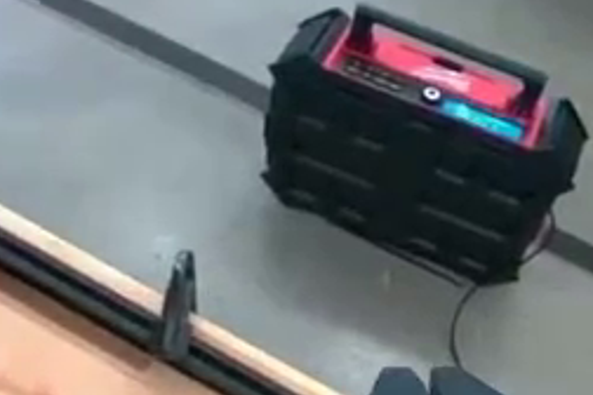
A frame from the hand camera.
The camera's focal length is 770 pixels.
depth from camera for the toolbox
Answer in a sentence. The camera depth at the toolbox is 4.3 feet.
Quick check: width of the toolbox? Answer in a sentence. The toolbox is approximately 1.7 feet in width.
